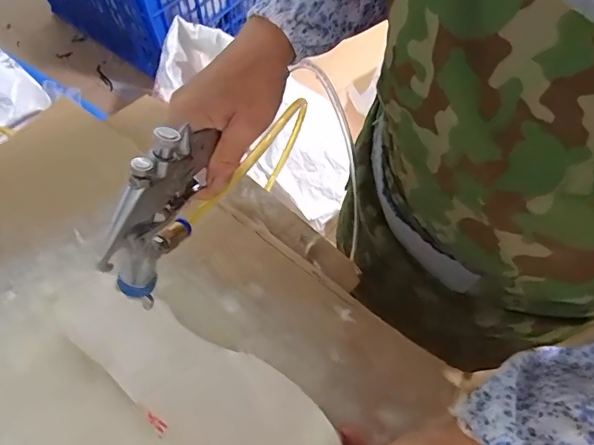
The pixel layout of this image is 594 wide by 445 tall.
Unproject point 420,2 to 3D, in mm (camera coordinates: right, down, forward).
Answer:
(67, -120, 241)

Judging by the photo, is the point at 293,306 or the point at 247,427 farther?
the point at 293,306

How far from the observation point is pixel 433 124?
280 mm

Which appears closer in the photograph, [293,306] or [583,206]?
[583,206]

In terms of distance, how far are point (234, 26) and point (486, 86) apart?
1435 millimetres

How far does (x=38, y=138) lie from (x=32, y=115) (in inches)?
6.27

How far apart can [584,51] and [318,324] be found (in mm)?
294

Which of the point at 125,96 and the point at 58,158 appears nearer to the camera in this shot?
the point at 58,158

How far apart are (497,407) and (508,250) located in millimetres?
101

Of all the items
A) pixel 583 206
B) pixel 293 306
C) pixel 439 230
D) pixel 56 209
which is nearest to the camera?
pixel 583 206

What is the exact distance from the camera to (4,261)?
0.427 m

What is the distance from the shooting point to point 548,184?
221 mm

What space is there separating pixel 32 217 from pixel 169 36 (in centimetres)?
85.1

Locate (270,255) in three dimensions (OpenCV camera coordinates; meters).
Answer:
(-0.027, 0.033, 0.444)

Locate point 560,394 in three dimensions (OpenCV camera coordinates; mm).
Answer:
(170, 112, 290)

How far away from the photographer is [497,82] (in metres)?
0.227

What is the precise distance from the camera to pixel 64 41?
1.571 meters

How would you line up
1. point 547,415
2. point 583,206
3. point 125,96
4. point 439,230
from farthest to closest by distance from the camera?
point 125,96, point 439,230, point 547,415, point 583,206

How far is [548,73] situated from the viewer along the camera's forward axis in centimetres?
20.6

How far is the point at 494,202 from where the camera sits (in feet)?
0.831

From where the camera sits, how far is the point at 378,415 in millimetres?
380

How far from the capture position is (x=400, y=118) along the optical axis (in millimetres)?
309

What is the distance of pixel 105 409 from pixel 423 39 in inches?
14.03
